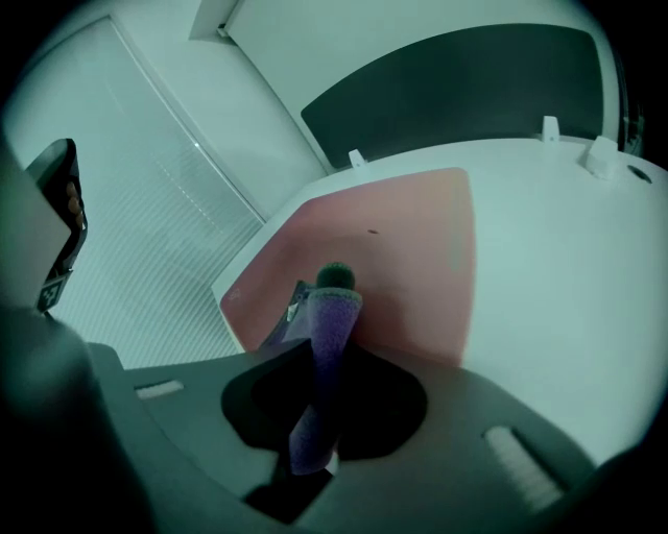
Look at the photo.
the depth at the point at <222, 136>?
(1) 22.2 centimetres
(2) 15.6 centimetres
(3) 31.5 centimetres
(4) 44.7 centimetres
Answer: 4
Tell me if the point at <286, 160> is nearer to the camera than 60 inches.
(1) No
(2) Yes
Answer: 2
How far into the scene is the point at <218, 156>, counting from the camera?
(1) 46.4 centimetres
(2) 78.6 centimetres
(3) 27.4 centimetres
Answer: 1
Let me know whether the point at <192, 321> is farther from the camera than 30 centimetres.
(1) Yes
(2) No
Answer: 1
